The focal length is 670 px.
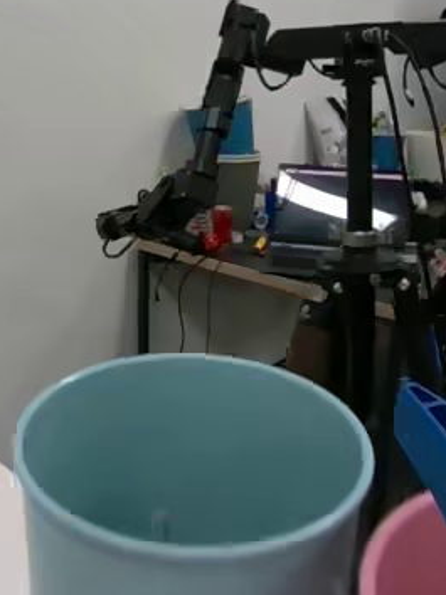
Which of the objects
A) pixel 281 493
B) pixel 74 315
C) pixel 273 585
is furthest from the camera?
pixel 74 315

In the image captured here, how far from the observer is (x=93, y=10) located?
159.9 cm

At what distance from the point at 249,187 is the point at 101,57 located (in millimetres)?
562

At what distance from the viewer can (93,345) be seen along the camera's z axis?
1869 millimetres

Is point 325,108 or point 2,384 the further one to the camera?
point 325,108

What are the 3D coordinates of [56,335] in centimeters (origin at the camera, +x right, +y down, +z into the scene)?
(-44.4, 10.0, 175.1)

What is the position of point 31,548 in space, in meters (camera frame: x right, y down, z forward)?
(-0.083, 0.108, 0.290)

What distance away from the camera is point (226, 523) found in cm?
40.9

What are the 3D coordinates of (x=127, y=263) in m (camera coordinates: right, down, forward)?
(-0.277, -0.101, 1.899)

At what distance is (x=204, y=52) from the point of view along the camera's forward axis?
6.431ft

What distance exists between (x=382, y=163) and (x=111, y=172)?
1.135 metres

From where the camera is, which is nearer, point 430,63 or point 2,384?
point 430,63

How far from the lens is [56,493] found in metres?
0.351

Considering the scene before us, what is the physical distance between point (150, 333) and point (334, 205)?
668 mm

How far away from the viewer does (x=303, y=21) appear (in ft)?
7.645

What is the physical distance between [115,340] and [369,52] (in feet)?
4.370

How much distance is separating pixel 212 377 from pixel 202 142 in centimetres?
45.2

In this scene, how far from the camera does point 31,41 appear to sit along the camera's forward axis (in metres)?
1.479

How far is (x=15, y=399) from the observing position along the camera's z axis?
1.689 m

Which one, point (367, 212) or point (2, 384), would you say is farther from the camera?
point (2, 384)

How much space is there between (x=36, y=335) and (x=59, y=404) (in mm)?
1405

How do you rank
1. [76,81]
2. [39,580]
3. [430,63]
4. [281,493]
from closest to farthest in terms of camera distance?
1. [39,580]
2. [281,493]
3. [430,63]
4. [76,81]

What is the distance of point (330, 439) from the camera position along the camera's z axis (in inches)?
13.79
